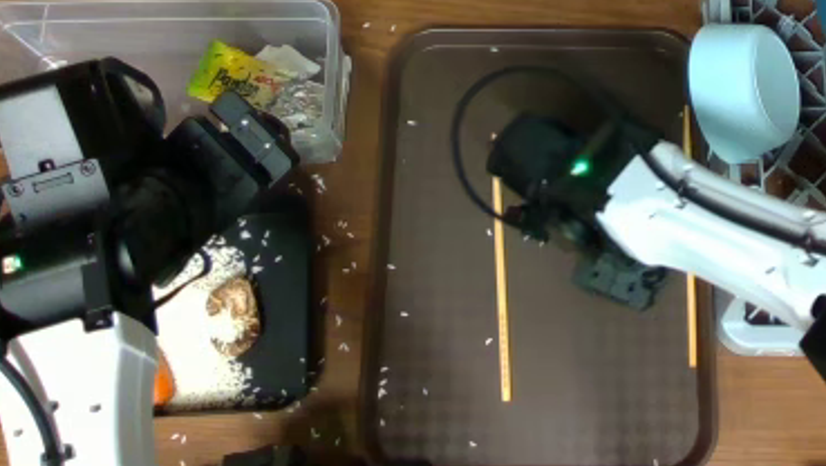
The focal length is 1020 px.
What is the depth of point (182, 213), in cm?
60.9
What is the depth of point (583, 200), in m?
0.62
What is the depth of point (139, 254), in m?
0.51
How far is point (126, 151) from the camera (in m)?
0.57
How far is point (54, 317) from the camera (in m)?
0.47
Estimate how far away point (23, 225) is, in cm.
52.7
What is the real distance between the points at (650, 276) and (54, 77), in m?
0.45
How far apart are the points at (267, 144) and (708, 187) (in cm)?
28.6
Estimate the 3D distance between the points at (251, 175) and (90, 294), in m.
0.18
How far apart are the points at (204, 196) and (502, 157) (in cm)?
20.7
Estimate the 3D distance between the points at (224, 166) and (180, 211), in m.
0.05
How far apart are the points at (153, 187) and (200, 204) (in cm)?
4.0
